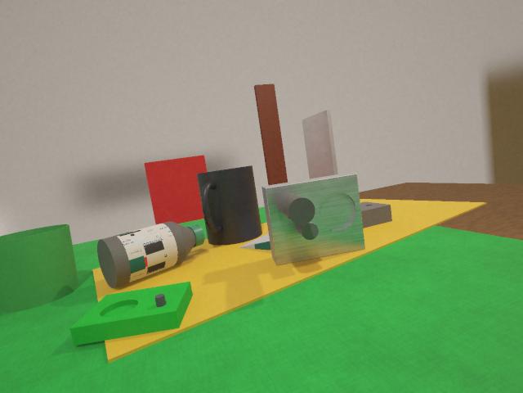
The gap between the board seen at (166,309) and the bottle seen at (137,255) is 0.040 m.
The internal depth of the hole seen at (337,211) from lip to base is 0.004 m.
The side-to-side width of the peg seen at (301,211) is 0.024 m.
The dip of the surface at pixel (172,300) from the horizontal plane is 0 degrees.
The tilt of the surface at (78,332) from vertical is 0 degrees.
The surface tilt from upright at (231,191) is 0 degrees.
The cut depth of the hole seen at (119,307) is 0.005 m.
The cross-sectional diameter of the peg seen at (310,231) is 0.018 m.
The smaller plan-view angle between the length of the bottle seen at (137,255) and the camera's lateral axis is 45 degrees.
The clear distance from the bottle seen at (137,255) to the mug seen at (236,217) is 0.011 m.
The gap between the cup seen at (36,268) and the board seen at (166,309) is 0.100 m.
